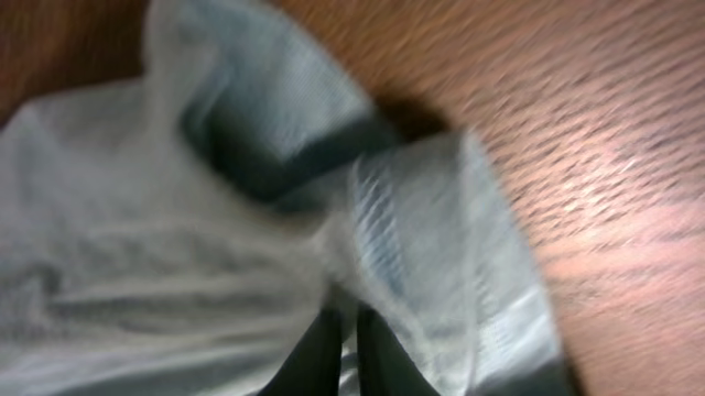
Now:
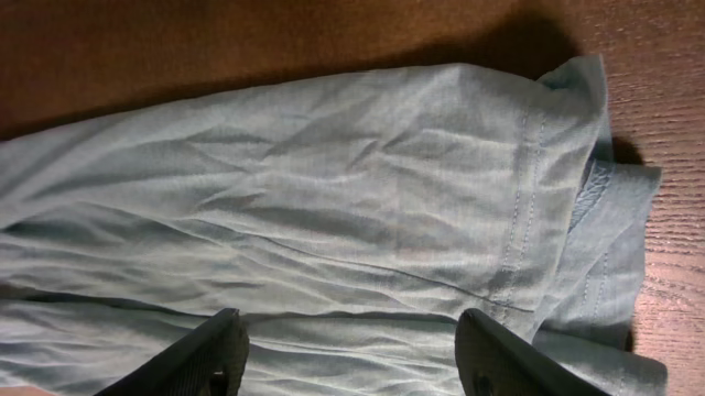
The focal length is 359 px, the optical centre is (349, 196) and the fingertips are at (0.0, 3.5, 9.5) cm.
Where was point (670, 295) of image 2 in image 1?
[588, 293]
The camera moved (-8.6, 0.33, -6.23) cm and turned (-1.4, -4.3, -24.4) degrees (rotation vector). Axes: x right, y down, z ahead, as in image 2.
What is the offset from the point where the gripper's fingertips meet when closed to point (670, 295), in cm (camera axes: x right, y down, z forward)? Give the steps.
In image 1: (588, 293)
Lens distortion: small
Corrected for the turn = (588, 293) rotated by (1.4, 4.3, 24.4) degrees = (562, 387)
Shift in x = 562 − 670 = -108 px
Pixels from centre = 562 − 349 = 213 px
Depth = (focal length × move right − pixels from centre × move ahead) / shift = (359 × (-8.6) − 213 × (-6.23)) / (-108) = (-3087.4 − (-1326.99)) / (-108) = -1760.41 / (-108) = 16.3 cm
Right of the camera ≈ 14.8 cm
Down from the camera ≈ 4.6 cm
Offset = (right, down, depth) − fingertips = (14.8, 4.6, 16.3) − (0.0, 3.5, 9.5) = (14.8, 1.1, 6.8) cm
Would the fingertips close on that exact spot? no
